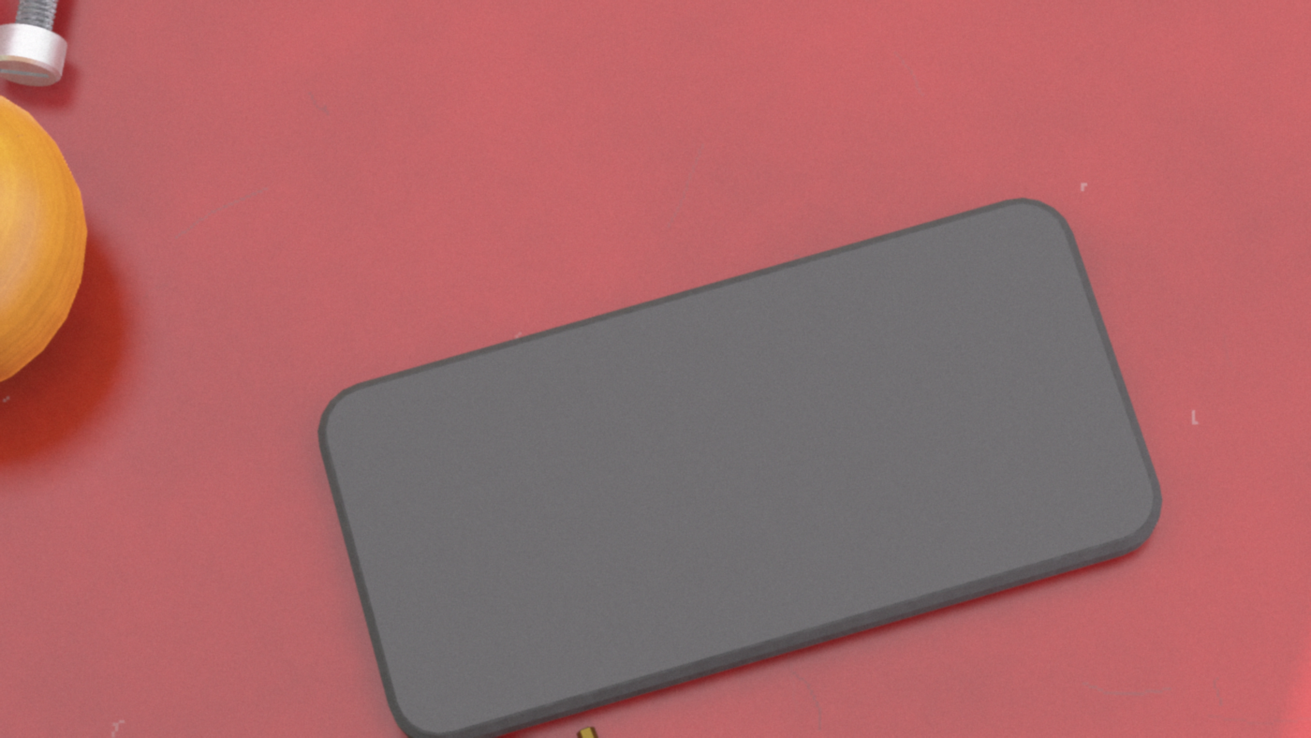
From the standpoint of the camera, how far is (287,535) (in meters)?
0.690

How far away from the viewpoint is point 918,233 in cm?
69.6

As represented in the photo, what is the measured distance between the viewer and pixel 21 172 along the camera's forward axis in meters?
0.662

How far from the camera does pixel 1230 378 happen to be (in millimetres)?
693

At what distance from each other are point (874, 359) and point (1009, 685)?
70mm

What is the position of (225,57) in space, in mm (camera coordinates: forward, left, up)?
(722, 90, 65)

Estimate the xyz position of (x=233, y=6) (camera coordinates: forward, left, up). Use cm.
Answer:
(72.5, 8.9, 7.6)

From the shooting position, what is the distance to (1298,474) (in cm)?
68.7

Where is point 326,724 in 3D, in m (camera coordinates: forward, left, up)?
(0.679, 0.065, -0.070)

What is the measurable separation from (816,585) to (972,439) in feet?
0.141

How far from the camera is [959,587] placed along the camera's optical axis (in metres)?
0.674

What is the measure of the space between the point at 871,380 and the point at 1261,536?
0.273 ft

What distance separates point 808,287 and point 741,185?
30 millimetres

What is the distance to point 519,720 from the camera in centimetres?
67.0

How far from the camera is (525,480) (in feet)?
2.243

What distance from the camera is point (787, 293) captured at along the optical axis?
69.3 centimetres

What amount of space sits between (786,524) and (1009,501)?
0.146 feet
